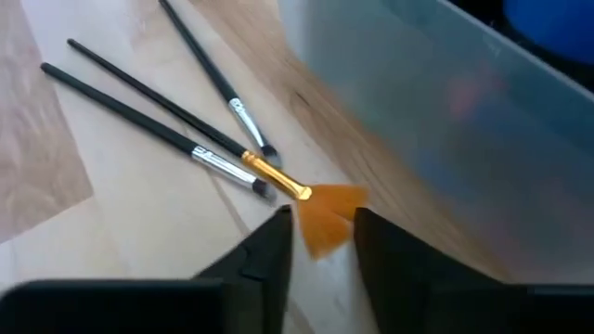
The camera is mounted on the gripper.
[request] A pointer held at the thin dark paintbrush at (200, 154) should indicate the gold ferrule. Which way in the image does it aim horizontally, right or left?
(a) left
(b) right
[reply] (b)
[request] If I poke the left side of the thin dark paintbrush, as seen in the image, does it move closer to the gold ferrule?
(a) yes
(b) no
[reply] (a)
